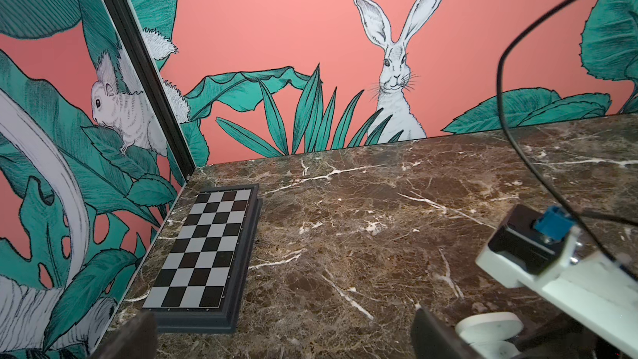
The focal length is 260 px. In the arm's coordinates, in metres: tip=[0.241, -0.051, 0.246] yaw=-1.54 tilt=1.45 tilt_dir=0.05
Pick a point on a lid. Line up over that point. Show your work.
Lid: pixel (488, 325)
Going straight down, the gripper lands: below the picture
Offset right in the picture ≈ 0.178 m
Offset up in the picture ≈ 0.081 m
Picture right, in the arm's axes = (cos(yaw), sin(yaw)) = (cos(-1.54), sin(-1.54)) = (0.031, -1.000)
Picture up, in the arm's axes = (-sin(yaw), cos(yaw)) = (1.000, 0.031)
Move = offset right × picture right + offset up × picture up = 0.178 × (0.031, -1.000) + 0.081 × (1.000, 0.031) = (0.087, -0.175) m
New position = tip + move = (0.241, -0.051) + (0.087, -0.175) = (0.328, -0.226) m
Length of the move = √(0.087² + (-0.175)²) = 0.195 m
Lined up to begin with (within 0.02 m)? 0.195 ≥ 0.02, so no
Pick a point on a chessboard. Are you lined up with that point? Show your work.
Chessboard: pixel (203, 247)
Going straight down, the gripper lands: below the picture
Offset right in the picture ≈ -0.152 m
Offset up in the picture ≈ 0.236 m
Picture right, in the arm's axes = (cos(yaw), sin(yaw)) = (cos(-1.54), sin(-1.54)) = (0.031, -1.000)
Picture up, in the arm's axes = (-sin(yaw), cos(yaw)) = (1.000, 0.031)
Move = offset right × picture right + offset up × picture up = -0.152 × (0.031, -1.000) + 0.236 × (1.000, 0.031) = (0.231, 0.159) m
New position = tip + move = (0.241, -0.051) + (0.231, 0.159) = (0.472, 0.108) m
Length of the move = √(0.231² + 0.159²) = 0.280 m
Lined up (within 0.02 m)? 0.280 ≥ 0.02, so no
